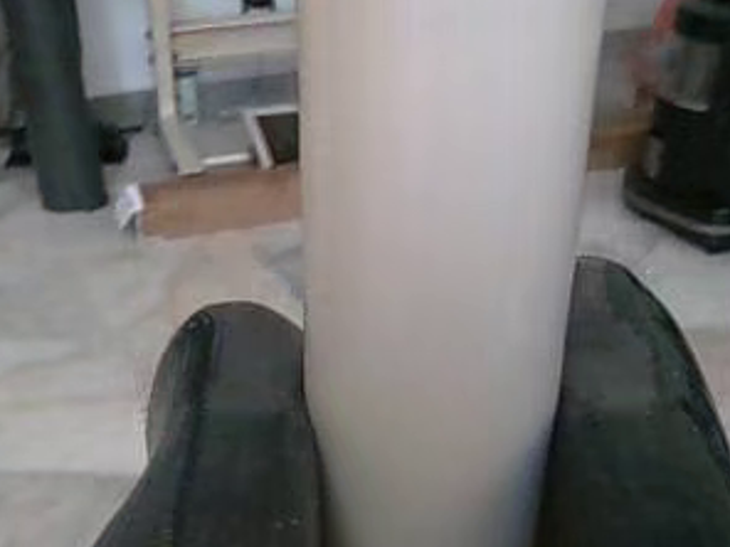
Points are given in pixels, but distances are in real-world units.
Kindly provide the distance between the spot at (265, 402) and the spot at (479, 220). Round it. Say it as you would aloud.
Two centimetres

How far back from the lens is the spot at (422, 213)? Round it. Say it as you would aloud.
Seven centimetres

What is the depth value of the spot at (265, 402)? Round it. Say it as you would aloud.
Eight centimetres

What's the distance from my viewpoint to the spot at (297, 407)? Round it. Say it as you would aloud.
Eight centimetres

